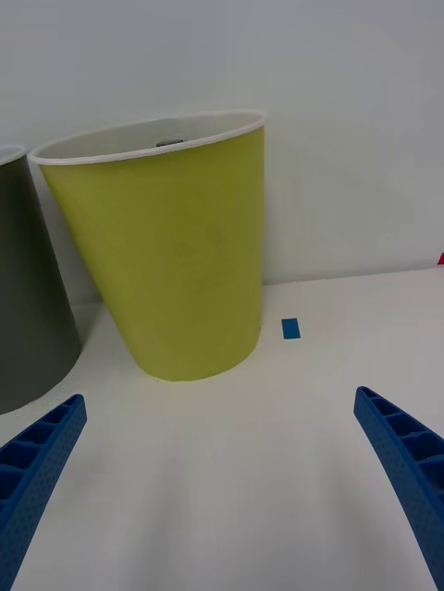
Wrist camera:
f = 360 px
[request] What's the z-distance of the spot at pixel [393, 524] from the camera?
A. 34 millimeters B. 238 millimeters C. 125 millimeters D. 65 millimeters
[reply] B
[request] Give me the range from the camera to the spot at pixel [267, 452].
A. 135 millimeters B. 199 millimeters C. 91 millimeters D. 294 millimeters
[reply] D
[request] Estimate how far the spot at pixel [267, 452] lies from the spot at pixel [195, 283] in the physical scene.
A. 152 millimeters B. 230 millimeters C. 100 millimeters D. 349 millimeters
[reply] A
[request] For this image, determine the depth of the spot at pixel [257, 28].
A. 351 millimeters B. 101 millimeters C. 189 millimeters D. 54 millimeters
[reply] A
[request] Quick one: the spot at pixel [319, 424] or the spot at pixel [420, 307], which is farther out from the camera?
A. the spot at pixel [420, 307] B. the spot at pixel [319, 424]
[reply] A
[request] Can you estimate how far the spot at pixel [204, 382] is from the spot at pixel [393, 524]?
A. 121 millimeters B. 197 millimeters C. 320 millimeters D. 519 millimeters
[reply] B
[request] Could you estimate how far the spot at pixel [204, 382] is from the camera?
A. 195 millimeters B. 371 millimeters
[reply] B
